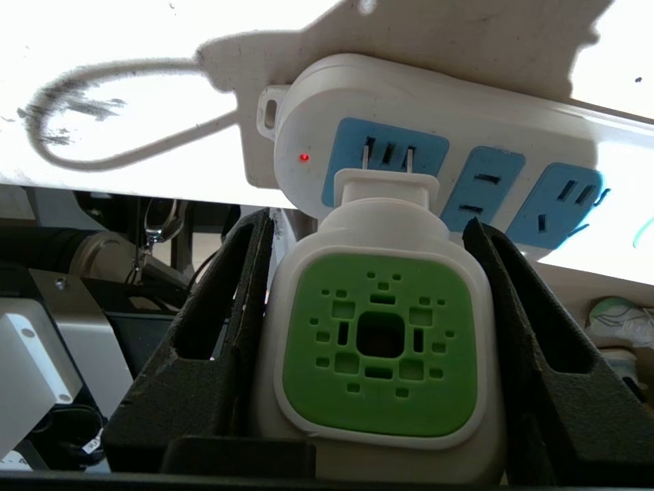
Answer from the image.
### Point [600, 286] and point [199, 61]: which of them is farther from the lens? Answer in a sentence.
Point [600, 286] is more distant.

### i need the depth for point [71, 36]
Tell me briefly.
Roughly 5.7 inches.

### What's the distance between point [199, 61] and point [600, 286]? Answer in a sentence.
My estimate is 51.5 inches.

### I want to know how far point [71, 36] is from point [187, 122]. Tell me briefly.
Roughly 1.8 inches.

### How far is point [91, 112] from me, looking through this camera? Answer in a sentence.
That's 6.5 inches.

### Give the 3D distance separating point [19, 247] and point [91, 112]. Answer in a sentence.
My estimate is 15.2 inches.

